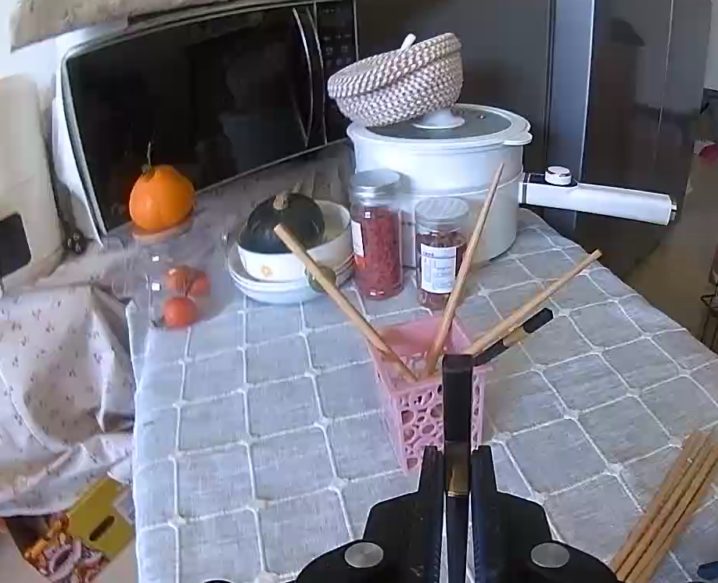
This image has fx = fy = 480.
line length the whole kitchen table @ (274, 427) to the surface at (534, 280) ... 14.5 in.
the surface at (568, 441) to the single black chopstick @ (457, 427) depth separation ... 10.1 in.
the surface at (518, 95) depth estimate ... 28.9 in.
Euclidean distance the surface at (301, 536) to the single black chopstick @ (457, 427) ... 10.9 in.
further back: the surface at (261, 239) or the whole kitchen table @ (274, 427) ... The surface at (261, 239).
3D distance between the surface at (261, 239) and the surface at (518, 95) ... 19.1 in.
